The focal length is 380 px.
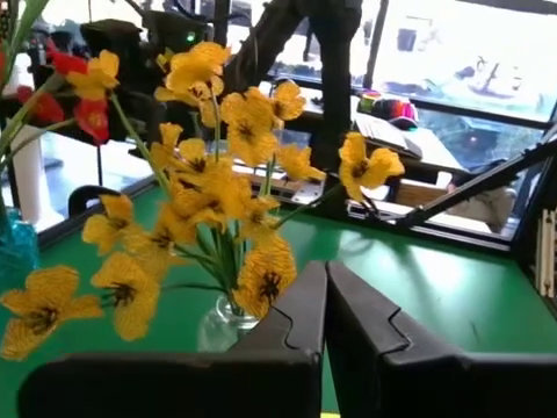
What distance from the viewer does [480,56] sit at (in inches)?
129.20

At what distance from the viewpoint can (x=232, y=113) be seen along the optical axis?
0.191 m

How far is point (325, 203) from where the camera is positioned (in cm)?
76.1

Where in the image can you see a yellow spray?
(211, 174)

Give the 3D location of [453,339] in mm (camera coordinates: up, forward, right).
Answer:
(-168, 471, 224)

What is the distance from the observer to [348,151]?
15.7 centimetres

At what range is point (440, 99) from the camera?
136.55 inches

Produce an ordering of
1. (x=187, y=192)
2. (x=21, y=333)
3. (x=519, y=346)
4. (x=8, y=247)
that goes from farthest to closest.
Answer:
(x=519, y=346), (x=8, y=247), (x=187, y=192), (x=21, y=333)

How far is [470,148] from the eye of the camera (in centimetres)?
351.9

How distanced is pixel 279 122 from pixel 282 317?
0.134m

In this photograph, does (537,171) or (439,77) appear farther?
(439,77)

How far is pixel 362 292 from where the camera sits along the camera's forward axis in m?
0.082

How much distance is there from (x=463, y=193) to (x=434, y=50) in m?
3.155

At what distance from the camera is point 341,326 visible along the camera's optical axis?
0.270 feet

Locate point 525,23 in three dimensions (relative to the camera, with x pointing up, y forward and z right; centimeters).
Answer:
(158.6, 313.4, 211.3)

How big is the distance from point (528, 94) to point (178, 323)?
3.918 metres

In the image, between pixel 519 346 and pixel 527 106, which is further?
pixel 527 106

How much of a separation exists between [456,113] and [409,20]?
0.939m
